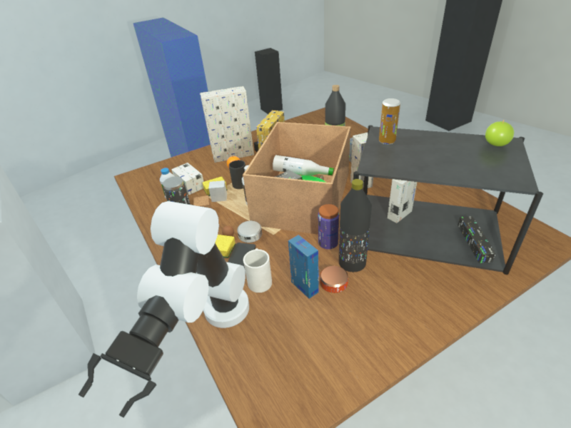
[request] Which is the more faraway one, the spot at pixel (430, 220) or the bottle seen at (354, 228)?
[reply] spot at pixel (430, 220)
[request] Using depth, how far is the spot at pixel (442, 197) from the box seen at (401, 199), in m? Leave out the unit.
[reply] 0.27
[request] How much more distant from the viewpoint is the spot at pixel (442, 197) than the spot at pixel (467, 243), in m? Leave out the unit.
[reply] 0.21
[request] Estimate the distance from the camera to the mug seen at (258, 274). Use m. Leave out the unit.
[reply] 1.13
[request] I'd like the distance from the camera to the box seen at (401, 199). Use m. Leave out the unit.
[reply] 1.31
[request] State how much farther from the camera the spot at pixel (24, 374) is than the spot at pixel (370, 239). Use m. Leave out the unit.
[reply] 0.49
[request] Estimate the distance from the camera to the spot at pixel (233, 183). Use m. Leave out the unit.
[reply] 1.60
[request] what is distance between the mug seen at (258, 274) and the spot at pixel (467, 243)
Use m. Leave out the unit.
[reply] 0.70
